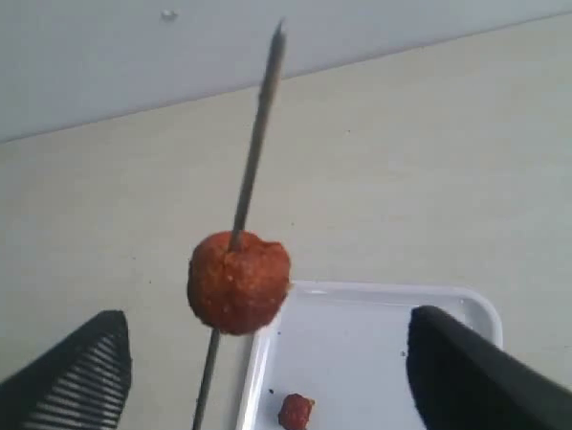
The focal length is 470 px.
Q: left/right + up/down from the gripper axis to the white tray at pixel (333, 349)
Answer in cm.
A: Right 5.8cm; down 16.9cm.
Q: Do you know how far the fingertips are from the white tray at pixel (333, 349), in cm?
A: 28.7cm.
